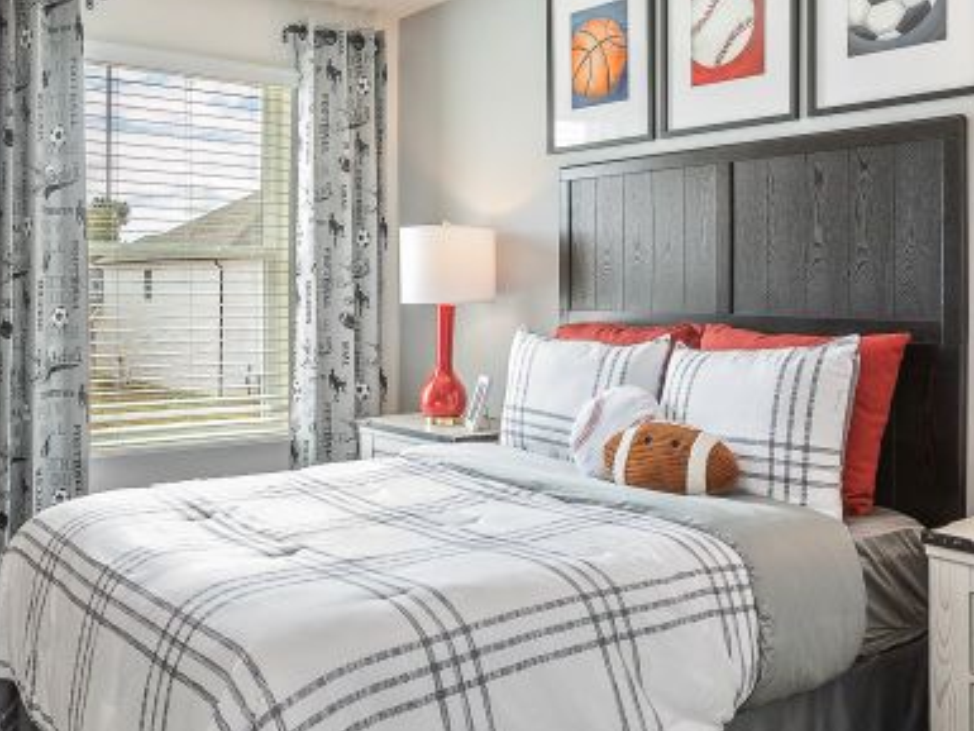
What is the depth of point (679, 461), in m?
2.635
